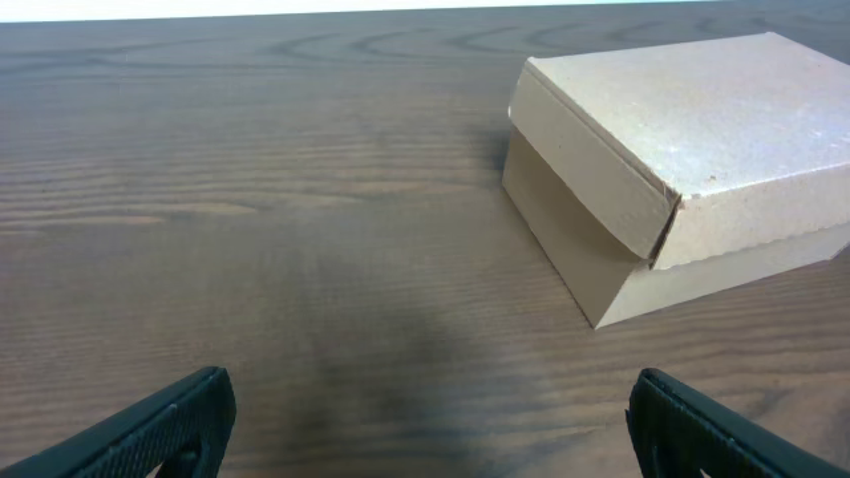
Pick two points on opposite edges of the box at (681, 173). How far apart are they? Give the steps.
True span ~ 15.7 cm
Edges: (668, 45), (694, 296)
Span in the image = sqrt((694 - 668)**2 + (296 - 45)**2) = 252 px
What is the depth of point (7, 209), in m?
0.29
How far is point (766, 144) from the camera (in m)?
0.20
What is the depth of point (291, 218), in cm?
29.8
